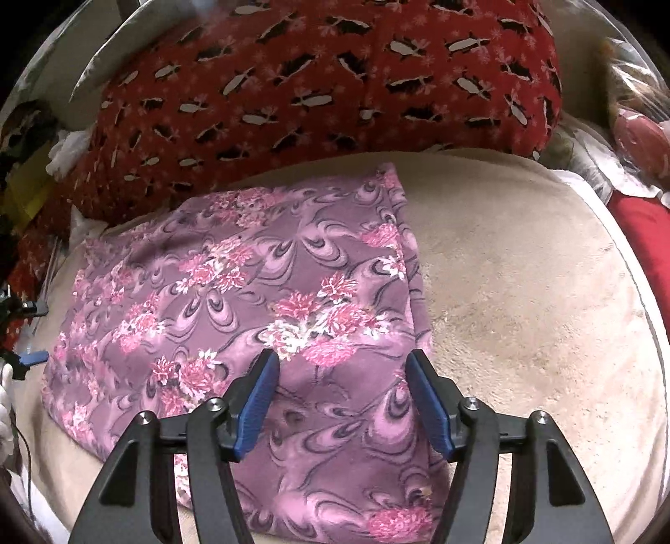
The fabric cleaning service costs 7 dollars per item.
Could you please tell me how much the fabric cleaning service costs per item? The fabric cleaning service costs 7 dollars per item.
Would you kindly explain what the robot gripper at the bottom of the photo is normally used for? It is normally used for grasping and moving objects.
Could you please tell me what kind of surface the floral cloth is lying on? A soft, beige plush surface
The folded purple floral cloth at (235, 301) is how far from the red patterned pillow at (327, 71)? 27.9 centimetres
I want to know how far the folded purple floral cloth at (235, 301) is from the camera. 15.2 centimetres
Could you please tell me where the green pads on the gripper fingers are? The pads are blue, on the fingers' inner sides.
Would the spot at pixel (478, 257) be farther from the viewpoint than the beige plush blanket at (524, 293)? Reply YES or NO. YES
